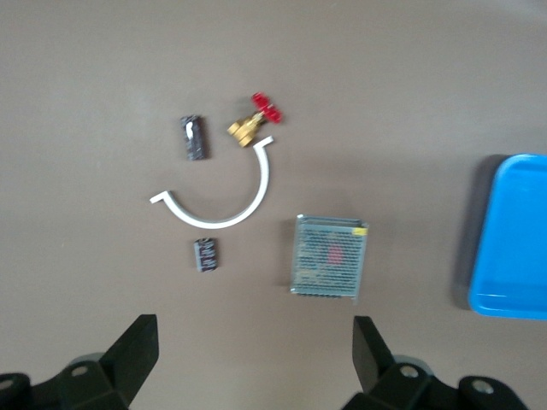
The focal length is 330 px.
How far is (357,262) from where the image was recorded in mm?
501

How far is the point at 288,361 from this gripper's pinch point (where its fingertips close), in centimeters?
45.8

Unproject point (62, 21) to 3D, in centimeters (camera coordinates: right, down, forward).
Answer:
(-29.5, -25.9, 45.4)

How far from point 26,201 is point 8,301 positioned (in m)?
0.171

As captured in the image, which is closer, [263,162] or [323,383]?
[263,162]

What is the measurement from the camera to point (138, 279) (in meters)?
0.532

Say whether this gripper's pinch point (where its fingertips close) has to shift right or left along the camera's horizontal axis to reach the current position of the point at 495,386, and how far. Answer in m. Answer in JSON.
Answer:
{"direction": "right", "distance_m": 0.073}

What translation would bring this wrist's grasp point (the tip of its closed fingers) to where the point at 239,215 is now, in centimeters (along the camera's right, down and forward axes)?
(-4.4, -5.2, 33.1)

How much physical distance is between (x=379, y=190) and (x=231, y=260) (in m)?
0.260

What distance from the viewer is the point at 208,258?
506mm

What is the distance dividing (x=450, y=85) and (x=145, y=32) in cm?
45.1

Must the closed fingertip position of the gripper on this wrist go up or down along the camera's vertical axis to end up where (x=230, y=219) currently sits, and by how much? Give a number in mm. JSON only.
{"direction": "up", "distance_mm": 45}

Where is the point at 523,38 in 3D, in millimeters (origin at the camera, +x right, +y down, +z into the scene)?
(364, -250, 484)

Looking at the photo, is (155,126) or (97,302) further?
(97,302)

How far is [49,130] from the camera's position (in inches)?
18.95

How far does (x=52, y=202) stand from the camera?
0.502m

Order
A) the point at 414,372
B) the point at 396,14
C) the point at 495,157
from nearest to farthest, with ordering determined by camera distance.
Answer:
the point at 414,372, the point at 396,14, the point at 495,157

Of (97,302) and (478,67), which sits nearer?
(478,67)

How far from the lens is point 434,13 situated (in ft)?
1.549

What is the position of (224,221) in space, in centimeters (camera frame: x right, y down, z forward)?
(-7.8, 2.0, 50.1)

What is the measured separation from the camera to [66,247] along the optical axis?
517 millimetres

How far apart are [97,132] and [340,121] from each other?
1.186 ft

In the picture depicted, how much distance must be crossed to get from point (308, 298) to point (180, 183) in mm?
278

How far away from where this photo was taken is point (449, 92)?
49.5 centimetres

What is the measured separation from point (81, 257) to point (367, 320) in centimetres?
51.5

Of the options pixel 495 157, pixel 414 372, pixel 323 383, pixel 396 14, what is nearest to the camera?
pixel 414 372

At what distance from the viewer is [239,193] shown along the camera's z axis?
1.679 feet
